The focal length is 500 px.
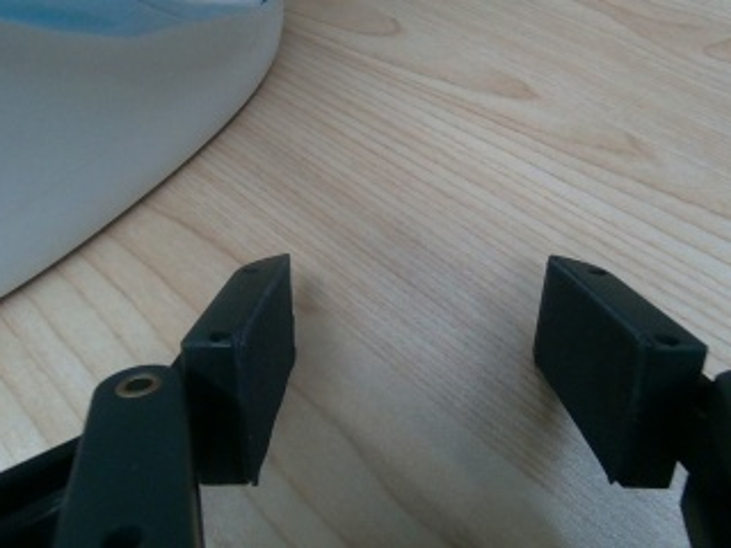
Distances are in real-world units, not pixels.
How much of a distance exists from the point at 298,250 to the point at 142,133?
0.147ft

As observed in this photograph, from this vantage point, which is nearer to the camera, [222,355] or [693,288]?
[222,355]

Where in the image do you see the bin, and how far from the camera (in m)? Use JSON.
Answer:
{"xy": [30, 138], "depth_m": 0.094}

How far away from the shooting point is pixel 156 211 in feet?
0.43

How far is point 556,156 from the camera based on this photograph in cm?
13.6

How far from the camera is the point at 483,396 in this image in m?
0.10

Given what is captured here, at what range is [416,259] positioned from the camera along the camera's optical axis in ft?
0.40

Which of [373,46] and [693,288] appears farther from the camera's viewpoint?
[373,46]

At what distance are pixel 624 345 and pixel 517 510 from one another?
0.04 m

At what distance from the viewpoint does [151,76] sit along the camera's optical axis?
0.11 metres

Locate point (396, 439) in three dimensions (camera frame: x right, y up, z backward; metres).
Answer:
(0.006, -0.033, -0.100)

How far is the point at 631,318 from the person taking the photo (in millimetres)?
71

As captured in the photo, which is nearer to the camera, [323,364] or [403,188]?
[323,364]

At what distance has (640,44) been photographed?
0.524ft

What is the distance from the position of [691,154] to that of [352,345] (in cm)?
10.8

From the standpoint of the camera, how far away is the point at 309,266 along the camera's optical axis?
0.12 meters

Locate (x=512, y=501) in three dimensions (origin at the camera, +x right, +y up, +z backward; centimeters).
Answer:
(2.8, -4.3, -9.4)

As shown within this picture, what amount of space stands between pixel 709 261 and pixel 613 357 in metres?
0.07
